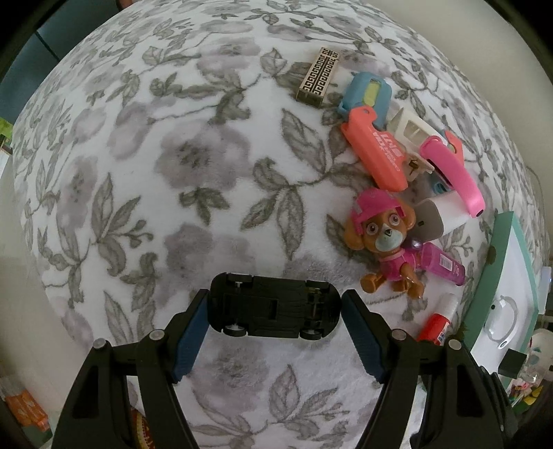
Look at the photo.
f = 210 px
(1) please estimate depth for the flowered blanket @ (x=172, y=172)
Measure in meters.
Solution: 0.132 m
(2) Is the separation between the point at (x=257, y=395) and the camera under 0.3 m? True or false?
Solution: true
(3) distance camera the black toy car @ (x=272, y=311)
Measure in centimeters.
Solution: 10.3 cm
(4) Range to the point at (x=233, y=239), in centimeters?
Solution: 13.1 cm
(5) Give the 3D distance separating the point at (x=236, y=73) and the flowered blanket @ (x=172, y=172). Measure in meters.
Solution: 0.105 m
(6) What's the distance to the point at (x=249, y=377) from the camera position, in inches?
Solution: 4.9 in
